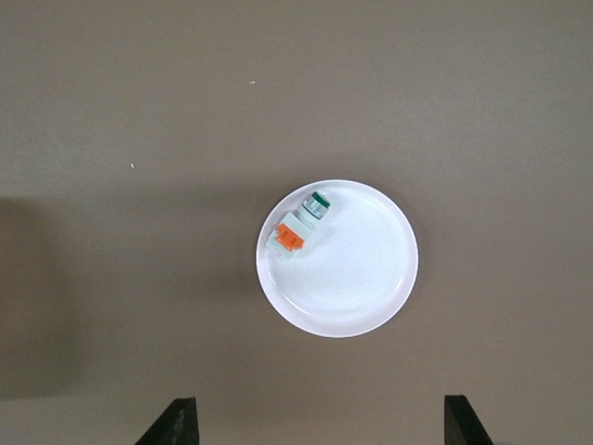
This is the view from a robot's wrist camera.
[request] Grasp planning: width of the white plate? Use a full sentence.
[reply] Side to side, the width of the white plate is about 18.3cm.
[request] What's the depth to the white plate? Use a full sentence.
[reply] The white plate appears at a camera distance of 49.8cm.
